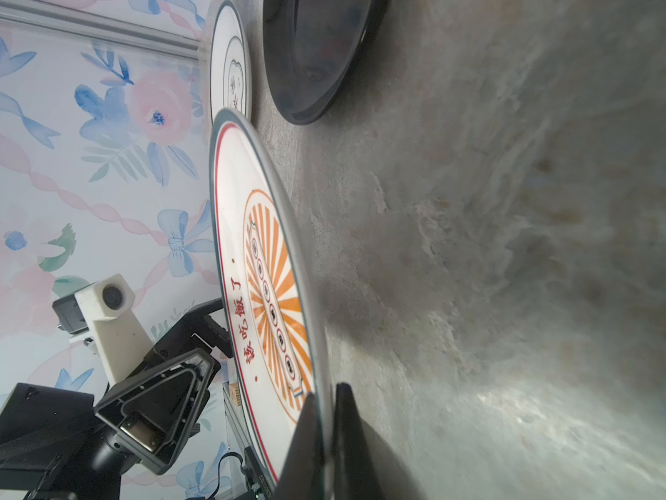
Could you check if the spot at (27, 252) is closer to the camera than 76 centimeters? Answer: Yes
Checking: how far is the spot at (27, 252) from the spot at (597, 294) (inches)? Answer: 29.2 inches
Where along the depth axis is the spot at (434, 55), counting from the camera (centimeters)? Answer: 12.8 centimeters
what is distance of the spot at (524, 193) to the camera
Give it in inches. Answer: 4.1 inches
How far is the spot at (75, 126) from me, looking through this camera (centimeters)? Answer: 51.5 centimeters
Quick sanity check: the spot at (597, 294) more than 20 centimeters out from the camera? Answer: No
